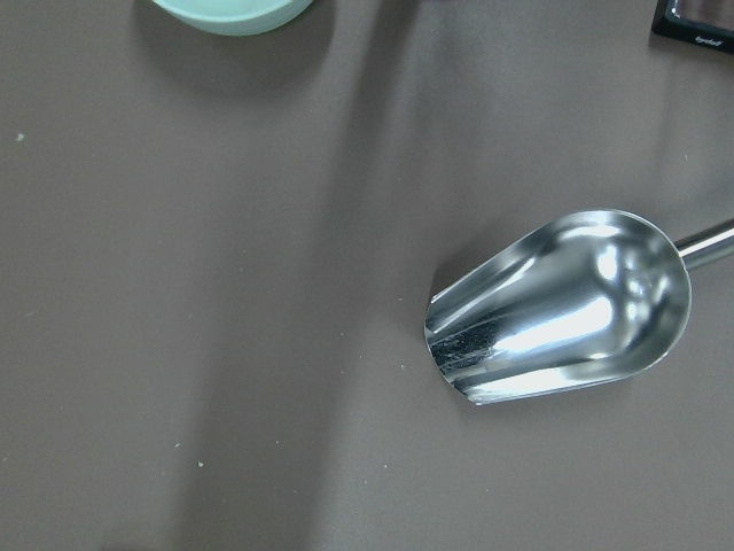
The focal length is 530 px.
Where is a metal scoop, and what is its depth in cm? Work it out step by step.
Position in the image: (562, 308)
Edges: (425, 330), (689, 279)
Apparent size = sqrt((689 - 425)**2 + (330 - 279)**2) = 269 px
Physical size ~ 15.1 cm
Distance from the camera = focal length * physical size / apparent size = 530 * 15.1 / 269 = 29.8 cm
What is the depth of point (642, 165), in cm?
33.9
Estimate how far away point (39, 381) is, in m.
0.35
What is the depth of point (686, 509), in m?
0.33
